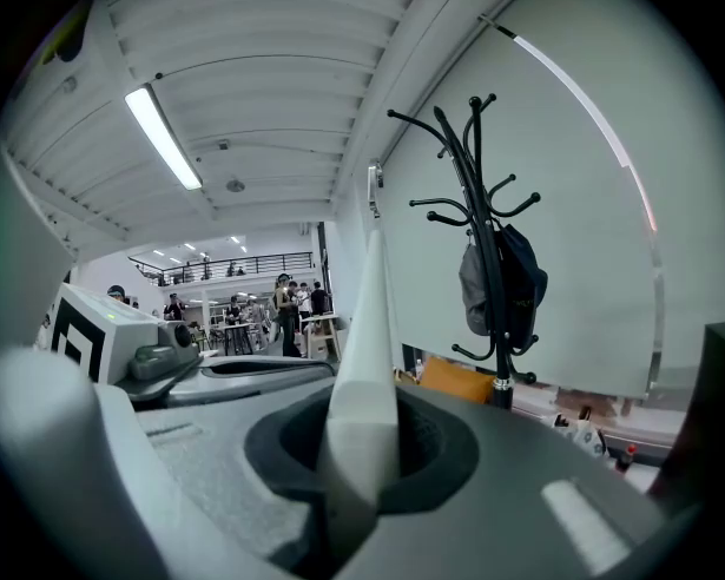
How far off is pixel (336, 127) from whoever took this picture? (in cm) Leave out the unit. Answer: 141.3
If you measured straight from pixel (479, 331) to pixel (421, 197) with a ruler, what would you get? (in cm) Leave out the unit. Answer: 108.1
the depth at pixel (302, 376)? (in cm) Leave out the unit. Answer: 10.2
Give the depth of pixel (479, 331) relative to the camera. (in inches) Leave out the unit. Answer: 18.6
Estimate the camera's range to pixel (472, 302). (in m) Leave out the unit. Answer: 0.417
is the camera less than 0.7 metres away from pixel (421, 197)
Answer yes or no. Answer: No
